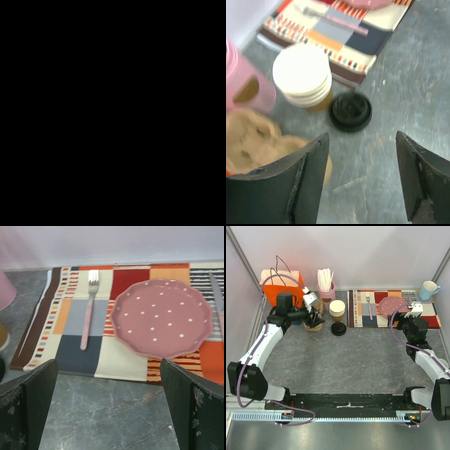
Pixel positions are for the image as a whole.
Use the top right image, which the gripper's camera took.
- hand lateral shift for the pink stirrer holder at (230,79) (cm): left 20.3
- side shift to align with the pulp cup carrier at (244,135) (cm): left 22.9
